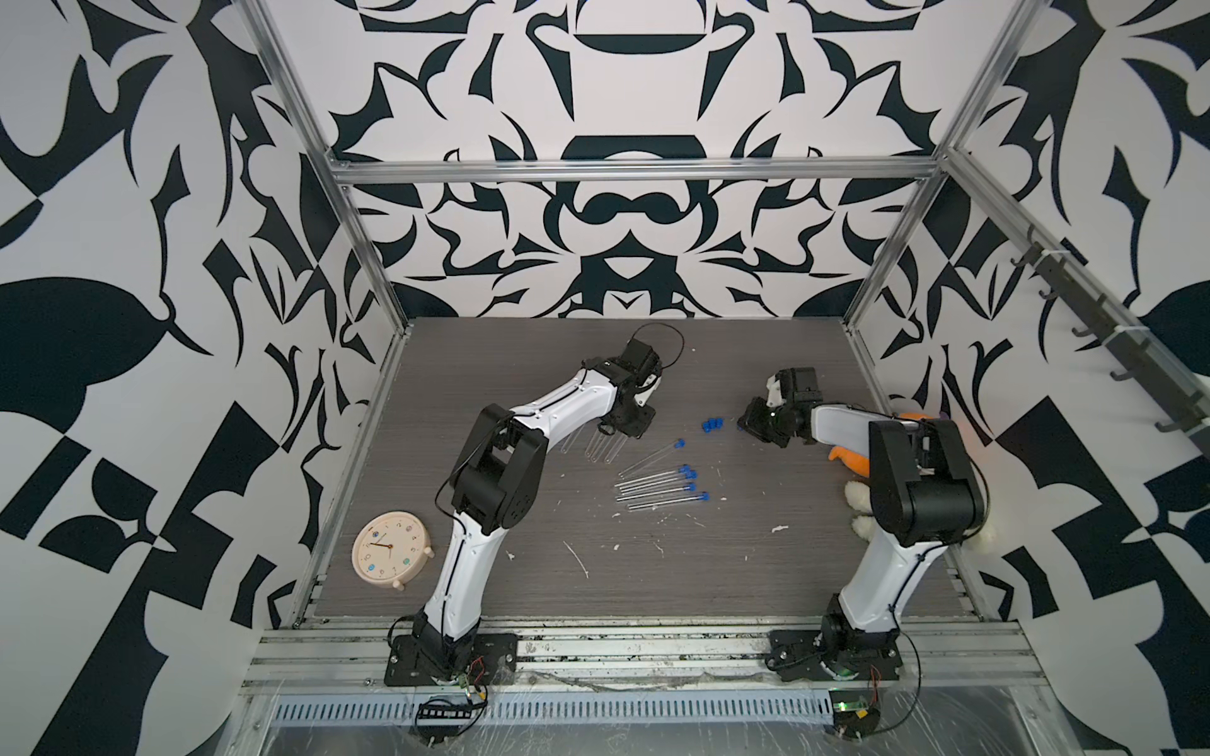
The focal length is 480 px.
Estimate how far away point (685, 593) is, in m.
0.818
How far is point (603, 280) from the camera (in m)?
1.196
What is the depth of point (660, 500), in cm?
90.8
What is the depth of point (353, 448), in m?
1.061
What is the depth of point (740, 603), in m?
0.808
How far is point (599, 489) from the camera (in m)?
0.937
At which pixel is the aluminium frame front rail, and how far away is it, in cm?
(937, 653), 76.9 cm
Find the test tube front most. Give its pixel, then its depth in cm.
(703, 497), 92.3 cm
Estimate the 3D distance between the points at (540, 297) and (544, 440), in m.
0.740
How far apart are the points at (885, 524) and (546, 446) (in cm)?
39.8
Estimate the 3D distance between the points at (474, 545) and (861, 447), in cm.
51.0
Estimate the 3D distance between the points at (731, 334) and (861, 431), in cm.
65.4
